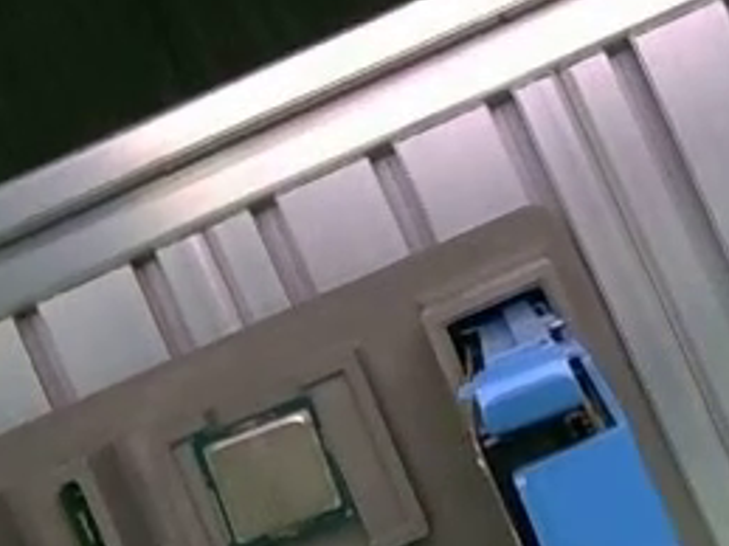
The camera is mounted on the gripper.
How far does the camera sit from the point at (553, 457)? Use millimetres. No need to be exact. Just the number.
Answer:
190
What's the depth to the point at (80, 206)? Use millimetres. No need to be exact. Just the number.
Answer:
350
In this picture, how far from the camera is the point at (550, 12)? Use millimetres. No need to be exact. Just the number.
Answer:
332
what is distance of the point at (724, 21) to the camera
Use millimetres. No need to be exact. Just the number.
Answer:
325
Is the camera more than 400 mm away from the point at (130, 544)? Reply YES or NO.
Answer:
NO
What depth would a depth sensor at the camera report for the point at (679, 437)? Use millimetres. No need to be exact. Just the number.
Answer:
335
